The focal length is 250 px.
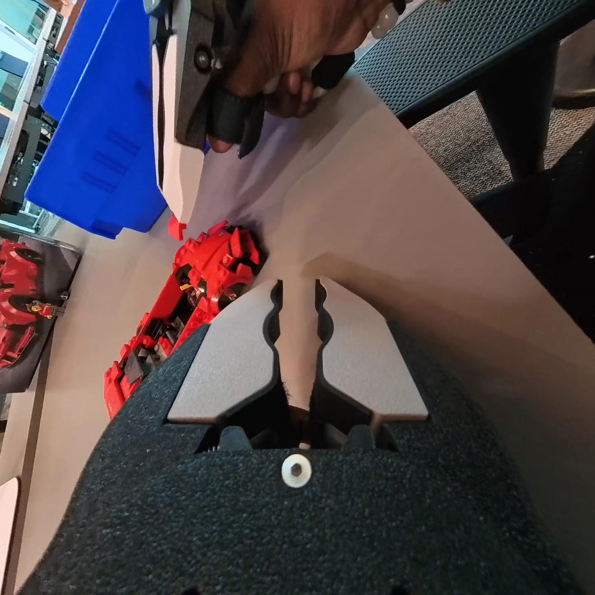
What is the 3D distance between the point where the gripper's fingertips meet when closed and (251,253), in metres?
0.050

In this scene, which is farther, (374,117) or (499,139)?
(499,139)

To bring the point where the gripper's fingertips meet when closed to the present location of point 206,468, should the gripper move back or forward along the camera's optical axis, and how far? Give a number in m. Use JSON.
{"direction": "back", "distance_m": 0.094}

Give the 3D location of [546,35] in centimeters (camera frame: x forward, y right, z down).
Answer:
(14.9, 14.8, -15.6)

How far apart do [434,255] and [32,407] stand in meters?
0.596

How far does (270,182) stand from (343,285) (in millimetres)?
111

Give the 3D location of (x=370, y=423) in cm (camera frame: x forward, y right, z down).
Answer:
(6.3, 1.9, 3.2)

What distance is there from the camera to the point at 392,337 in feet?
0.286

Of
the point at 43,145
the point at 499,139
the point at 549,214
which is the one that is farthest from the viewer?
the point at 43,145

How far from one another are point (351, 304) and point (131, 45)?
24.3 centimetres

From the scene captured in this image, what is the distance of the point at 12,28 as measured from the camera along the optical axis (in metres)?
3.822

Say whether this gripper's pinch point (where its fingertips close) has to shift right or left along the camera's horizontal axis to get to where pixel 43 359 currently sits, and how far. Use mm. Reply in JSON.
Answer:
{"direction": "left", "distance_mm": 433}

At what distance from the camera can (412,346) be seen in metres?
0.083

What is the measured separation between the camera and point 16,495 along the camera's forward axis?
34.0 centimetres

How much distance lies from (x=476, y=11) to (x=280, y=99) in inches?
5.72

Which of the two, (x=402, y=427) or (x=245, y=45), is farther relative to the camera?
(x=245, y=45)

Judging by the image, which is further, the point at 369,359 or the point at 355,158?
the point at 355,158

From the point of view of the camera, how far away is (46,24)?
2.733 m

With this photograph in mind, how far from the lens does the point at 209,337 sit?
89mm

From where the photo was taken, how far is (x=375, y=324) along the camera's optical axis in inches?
3.66

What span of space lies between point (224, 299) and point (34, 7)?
719.4 centimetres

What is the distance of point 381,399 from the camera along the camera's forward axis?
0.067 m

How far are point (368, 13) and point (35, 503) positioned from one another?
570 millimetres

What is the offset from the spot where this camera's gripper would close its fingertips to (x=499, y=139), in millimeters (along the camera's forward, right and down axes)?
(122, 216, -159)

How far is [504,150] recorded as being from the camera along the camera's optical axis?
0.924 feet

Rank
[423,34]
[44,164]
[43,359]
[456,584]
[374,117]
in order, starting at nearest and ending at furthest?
[456,584] → [374,117] → [423,34] → [44,164] → [43,359]

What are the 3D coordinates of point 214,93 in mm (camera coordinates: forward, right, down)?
(125, -42, -102)
